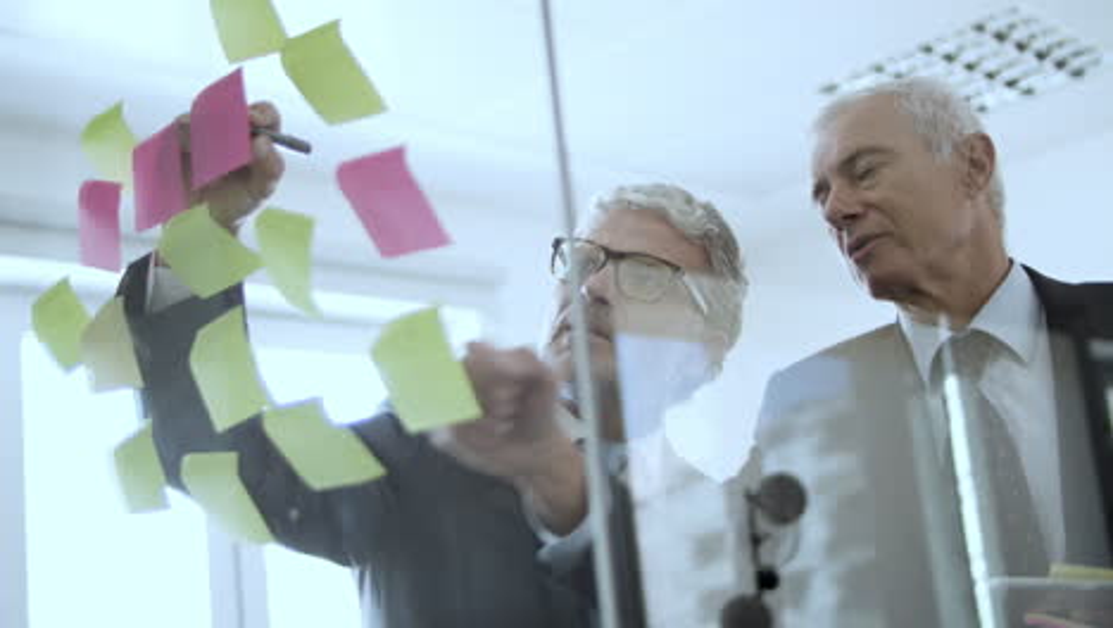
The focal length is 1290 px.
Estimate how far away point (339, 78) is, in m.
0.832
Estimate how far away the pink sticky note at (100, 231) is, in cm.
93.3
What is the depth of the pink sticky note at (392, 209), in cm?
79.5
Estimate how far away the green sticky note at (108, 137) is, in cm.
94.8
